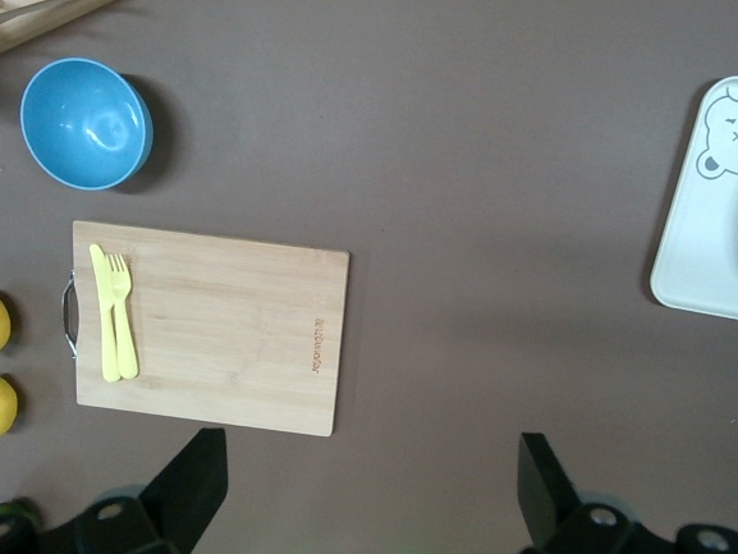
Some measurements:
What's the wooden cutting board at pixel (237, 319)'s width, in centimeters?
32.3 cm
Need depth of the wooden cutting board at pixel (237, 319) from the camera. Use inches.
23.7 in
